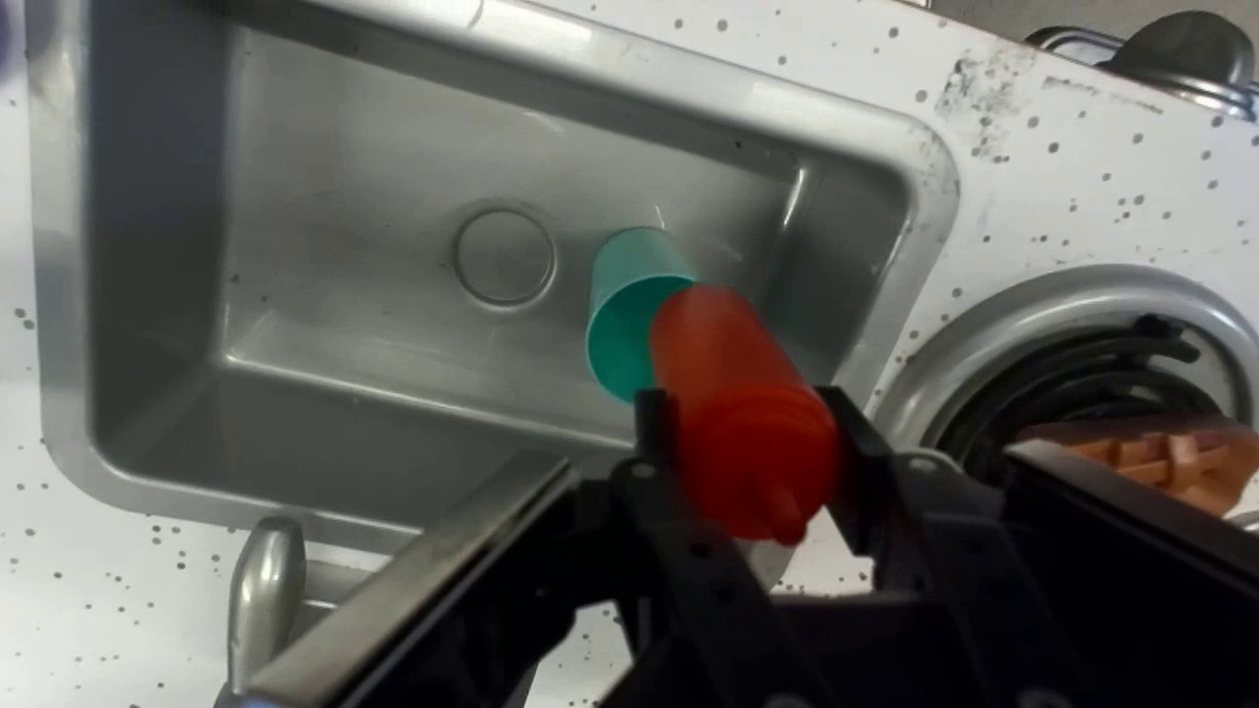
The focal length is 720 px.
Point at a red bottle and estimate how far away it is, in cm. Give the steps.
Position in the image: (758, 436)
Endpoints: (676, 431), (818, 396)
Size in pixels = √((818 - 676)² + (431 - 396)²) = 146 px
Physical size ≈ 2.9 cm
Distance = focal length × physical size / size in pixels = 720 × 2.9 / 146 = 14.3 cm
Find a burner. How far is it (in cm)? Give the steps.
Position in the image: (1090, 377)
Endpoints: (939, 439), (1201, 354)
Size in pixels = √((1201 - 939)² + (439 - 354)²) = 275 px
Physical size ≈ 7.8 cm
Distance = focal length × physical size / size in pixels = 720 × 7.8 / 275 = 20.4 cm
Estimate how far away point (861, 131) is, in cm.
19.4
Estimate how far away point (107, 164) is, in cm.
20.3
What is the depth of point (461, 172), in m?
0.261
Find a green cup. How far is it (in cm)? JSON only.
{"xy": [644, 271], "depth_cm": 21.7}
